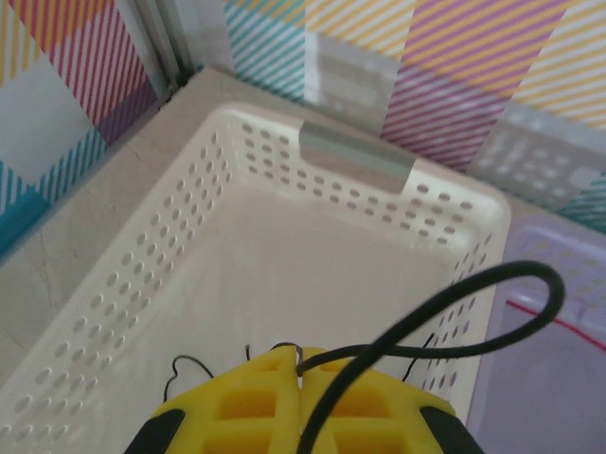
| the point at <201, 23> camera distance | 0.376 m |
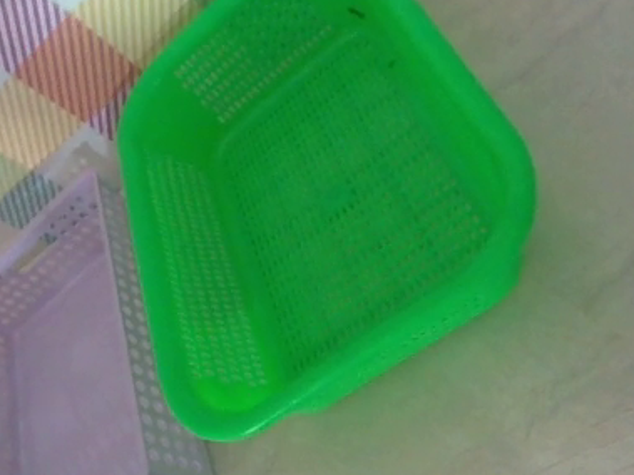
| the point at <479, 415> camera distance | 0.399 m |
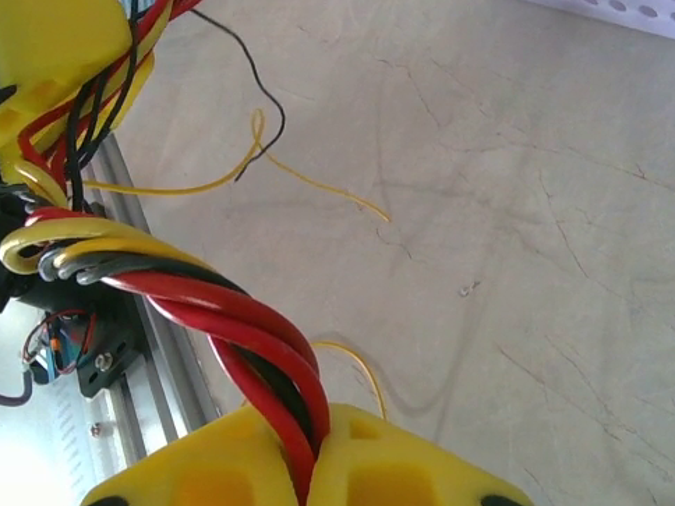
| the point at <240, 106> camera distance | 0.456 m |
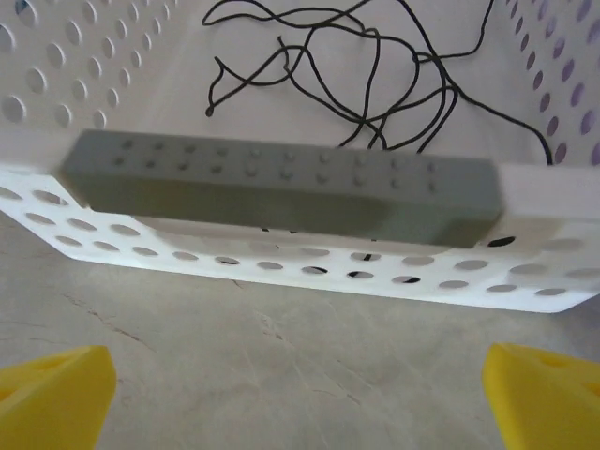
| the point at <389, 285> camera distance | 0.120 m |
